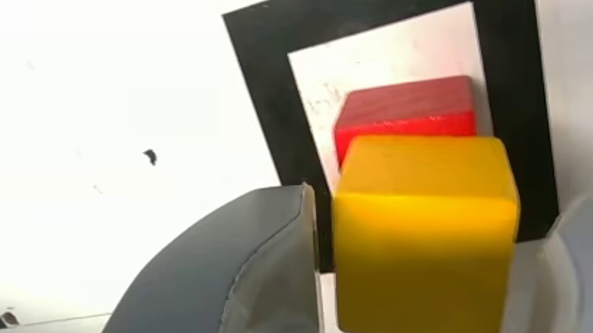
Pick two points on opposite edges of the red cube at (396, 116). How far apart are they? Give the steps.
Real span ≈ 4.2 cm
Edges: (334, 131), (474, 99)
Apparent span = √((474 − 334)² + (131 − 99)²) = 144 px
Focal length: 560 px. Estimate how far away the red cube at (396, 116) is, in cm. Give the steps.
Distance = focal length × real span / apparent span = 560 × 4.2 / 144 = 16.3 cm
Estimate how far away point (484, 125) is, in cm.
19.1
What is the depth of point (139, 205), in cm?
23.5
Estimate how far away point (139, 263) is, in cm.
25.1
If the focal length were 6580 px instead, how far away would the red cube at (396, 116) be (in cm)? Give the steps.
Distance = focal length × real span / apparent span = 6580 × 4.2 / 144 = 191.9 cm
